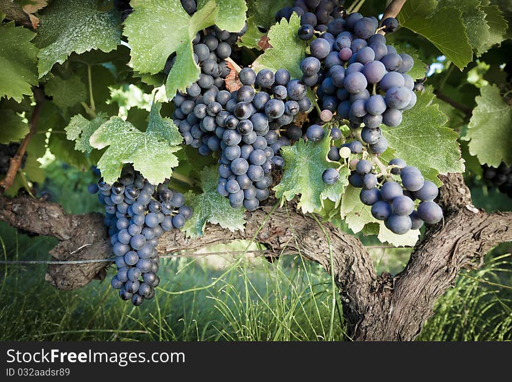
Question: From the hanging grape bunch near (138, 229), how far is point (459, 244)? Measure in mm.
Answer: 403 millimeters.

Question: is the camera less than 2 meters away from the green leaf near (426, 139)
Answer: Yes.

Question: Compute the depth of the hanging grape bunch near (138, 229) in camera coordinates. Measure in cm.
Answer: 81.4 centimeters.

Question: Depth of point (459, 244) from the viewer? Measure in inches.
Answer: 34.8 inches.

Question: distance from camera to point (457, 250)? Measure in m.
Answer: 0.882 meters.

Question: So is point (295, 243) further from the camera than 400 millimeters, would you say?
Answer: Yes.

